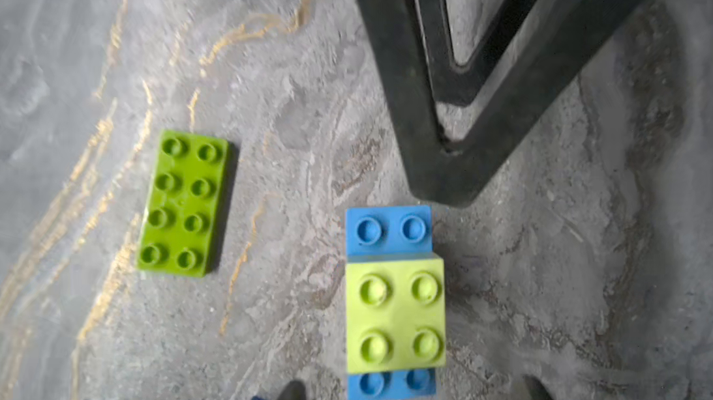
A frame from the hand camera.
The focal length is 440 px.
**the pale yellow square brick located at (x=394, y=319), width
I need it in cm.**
roughly 3.2 cm

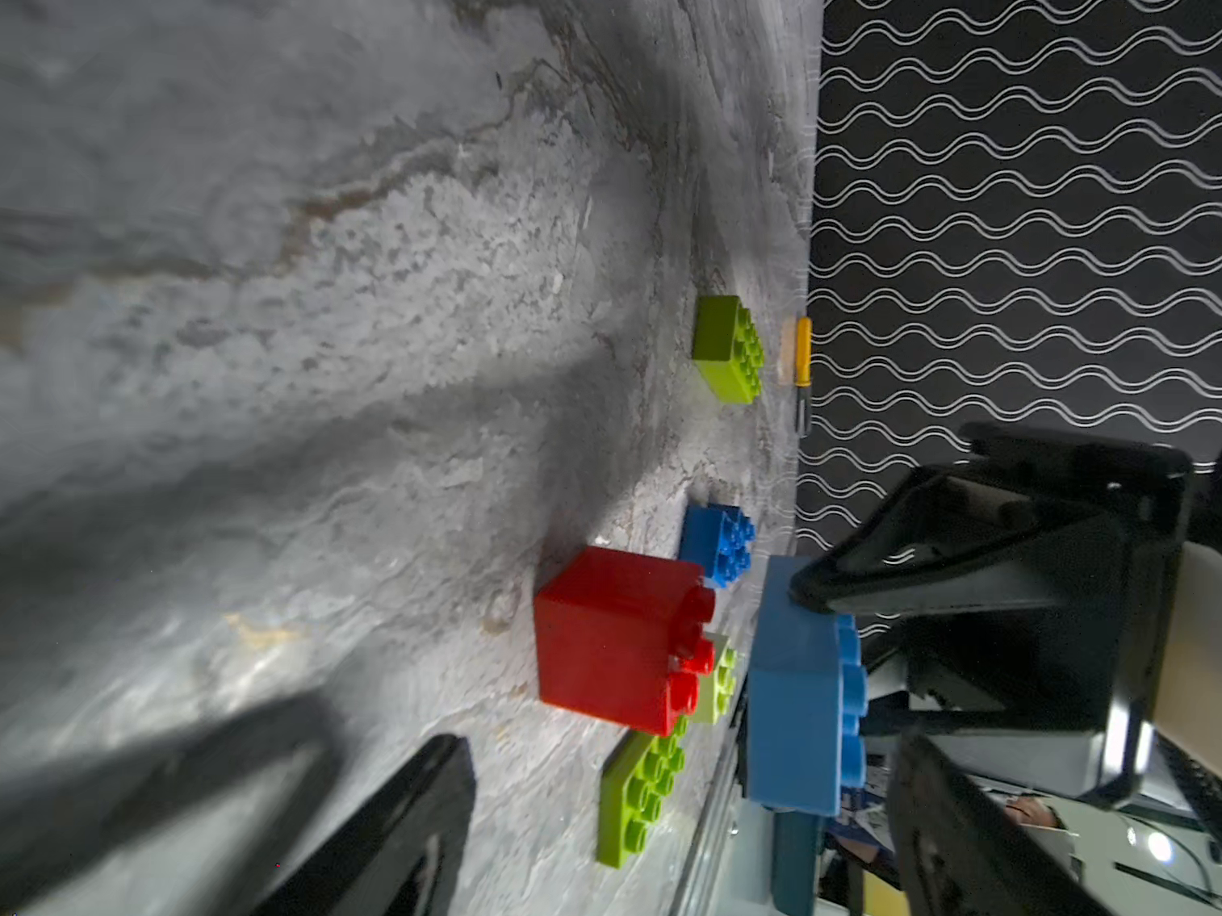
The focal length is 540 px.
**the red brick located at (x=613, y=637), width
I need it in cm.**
roughly 4.3 cm

